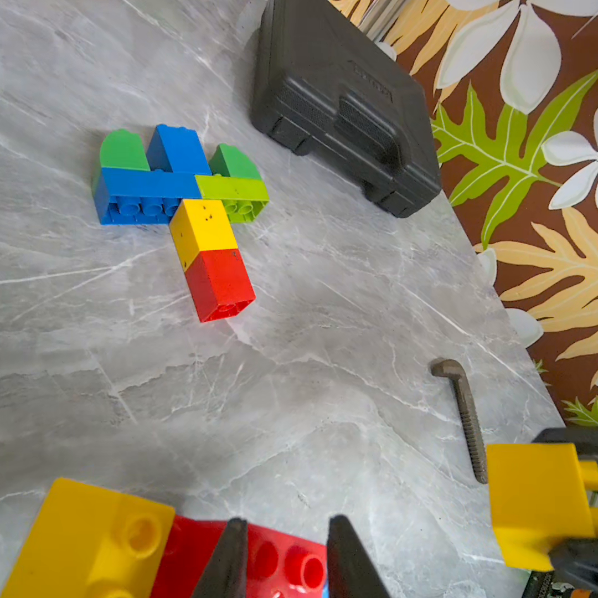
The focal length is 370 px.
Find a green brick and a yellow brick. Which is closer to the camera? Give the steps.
Green brick: at (242, 195), depth: about 29.4 cm
Yellow brick: at (76, 591), depth: about 8.9 cm
Compare the depths: 8.9 < 29.4
Closer to the camera: yellow brick
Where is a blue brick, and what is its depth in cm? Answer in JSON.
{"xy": [176, 150], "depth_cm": 27.1}
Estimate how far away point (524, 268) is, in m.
0.593
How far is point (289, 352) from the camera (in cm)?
30.9
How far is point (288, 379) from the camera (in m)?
0.299
